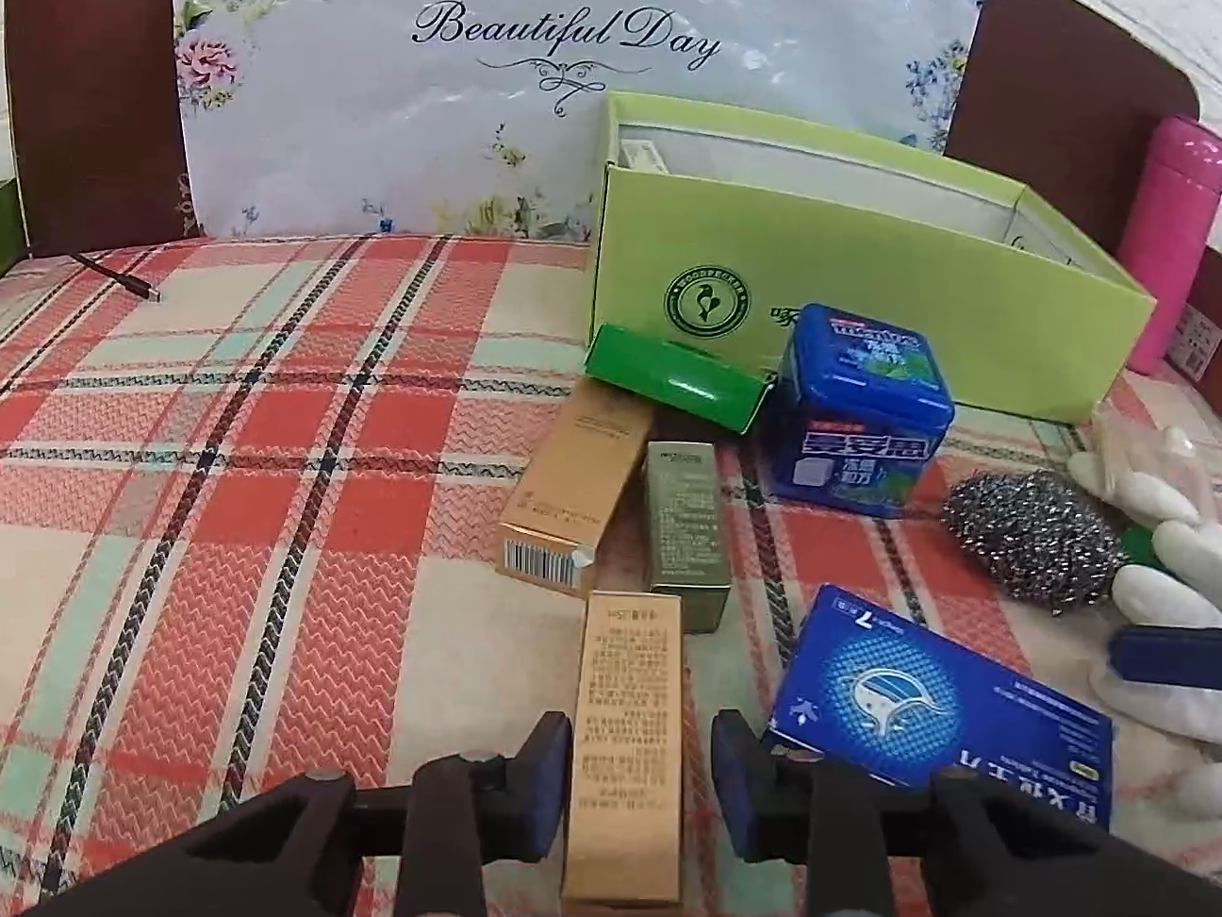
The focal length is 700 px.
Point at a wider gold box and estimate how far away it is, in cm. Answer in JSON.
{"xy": [574, 485], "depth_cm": 21.0}
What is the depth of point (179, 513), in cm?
20.6
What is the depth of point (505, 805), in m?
0.10
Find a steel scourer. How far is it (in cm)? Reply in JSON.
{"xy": [1027, 532], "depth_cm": 22.3}
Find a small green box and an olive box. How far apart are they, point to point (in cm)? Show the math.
Small green box: pixel (673, 376), depth ≈ 23.1 cm
Olive box: pixel (687, 523), depth ≈ 20.6 cm
Gap in the image plane ≈ 5.1 cm
Depth gap = 23.1 - 20.6 = 2.5 cm
Straight-line distance = sqrt(gap in the image plane^2 + depth gap^2) = sqrt(5.1^2 + 2.5^2) = 5.7 cm
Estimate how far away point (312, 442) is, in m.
0.24
